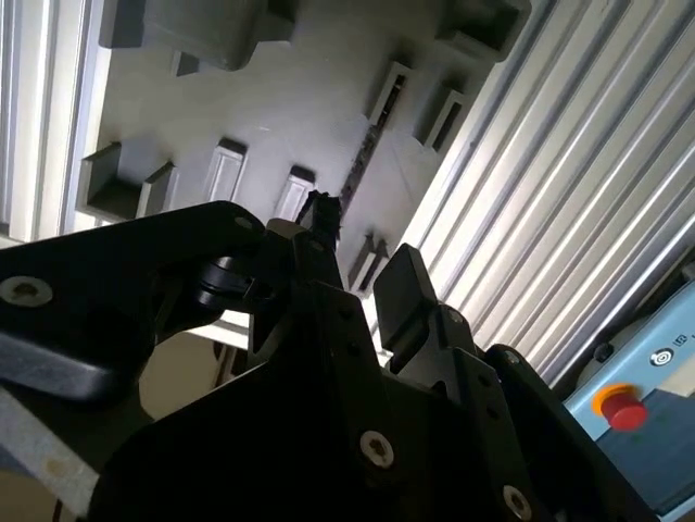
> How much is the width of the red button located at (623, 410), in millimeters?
Close to 27 mm.
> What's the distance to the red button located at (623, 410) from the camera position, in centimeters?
It's about 32.2 cm away.
